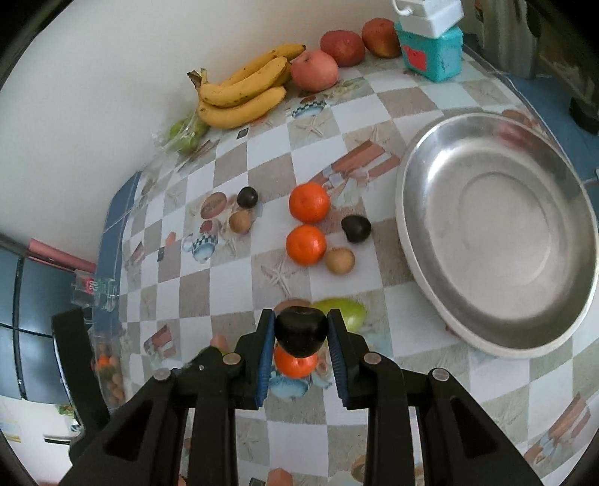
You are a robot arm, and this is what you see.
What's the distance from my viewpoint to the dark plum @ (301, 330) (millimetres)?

108 mm.

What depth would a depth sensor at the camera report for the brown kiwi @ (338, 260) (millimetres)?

191 mm.

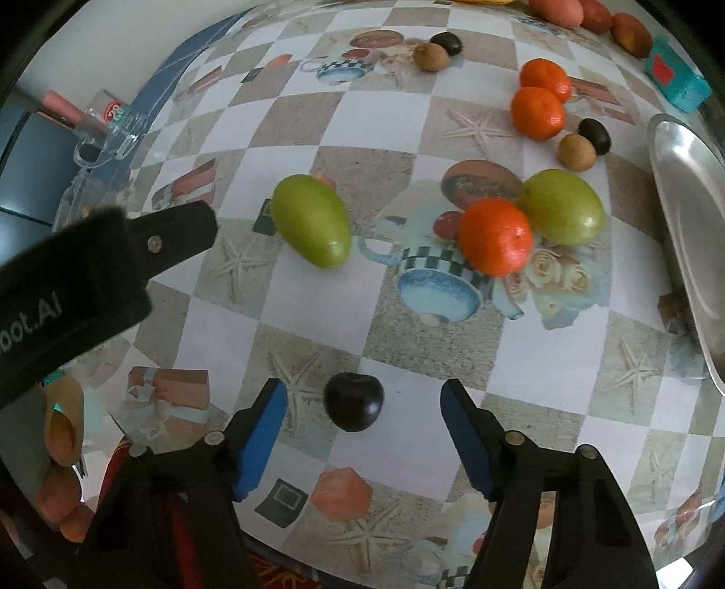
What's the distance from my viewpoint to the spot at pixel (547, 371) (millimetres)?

120 mm.

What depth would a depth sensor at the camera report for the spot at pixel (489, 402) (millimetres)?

126 mm.

